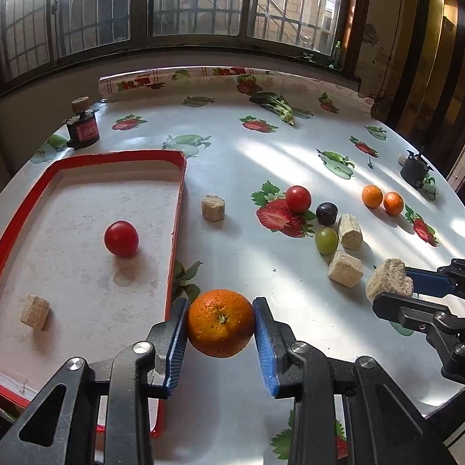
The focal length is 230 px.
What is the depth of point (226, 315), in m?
0.103
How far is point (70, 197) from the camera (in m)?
0.253
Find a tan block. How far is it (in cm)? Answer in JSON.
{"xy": [35, 316], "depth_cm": 13.7}
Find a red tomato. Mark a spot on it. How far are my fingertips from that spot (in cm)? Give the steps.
Where the fingertips would meet: at (219, 304), depth ≈ 13.1 cm
Red tomato: at (299, 200), depth ≈ 24.4 cm
Forward = object depth - fingertip depth = 24.4 - 13.1 = 11.3 cm
Right of the fingertips ≈ 9.0 cm
Down from the fingertips ≈ -8.5 cm
Distance = √(forward² + right² + down²) = √(11.3² + 9.0² + (-8.5)²) = 16.8 cm
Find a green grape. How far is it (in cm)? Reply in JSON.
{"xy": [326, 241], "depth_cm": 21.2}
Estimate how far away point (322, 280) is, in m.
0.206
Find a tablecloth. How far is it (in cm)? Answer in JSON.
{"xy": [232, 156], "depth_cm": 32.9}
